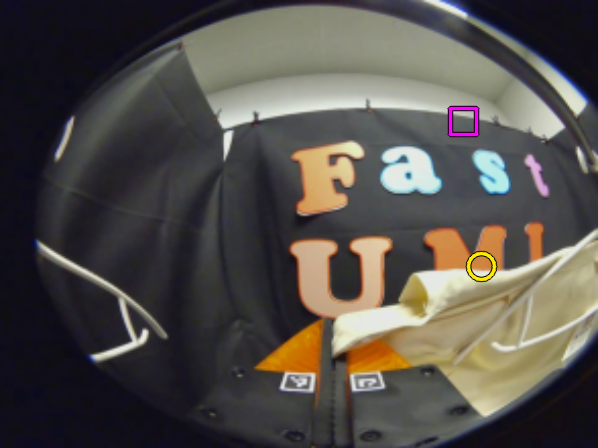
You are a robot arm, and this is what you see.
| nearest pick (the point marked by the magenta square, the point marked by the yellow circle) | point marked by the yellow circle |
